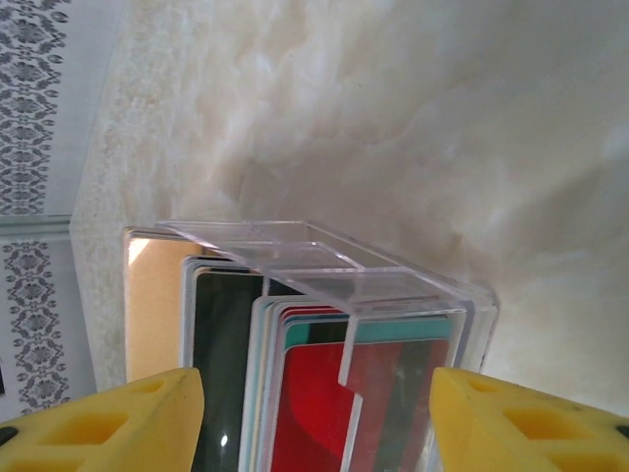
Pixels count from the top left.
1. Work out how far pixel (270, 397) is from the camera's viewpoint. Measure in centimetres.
Approx. 10.9 cm.
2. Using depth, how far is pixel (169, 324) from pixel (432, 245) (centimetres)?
Approx. 10.1 cm.
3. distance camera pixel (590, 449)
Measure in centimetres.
Approx. 5.7 cm.
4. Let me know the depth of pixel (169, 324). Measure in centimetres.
Approx. 14.5 cm.
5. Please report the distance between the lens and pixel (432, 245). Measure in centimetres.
Approx. 13.5 cm.
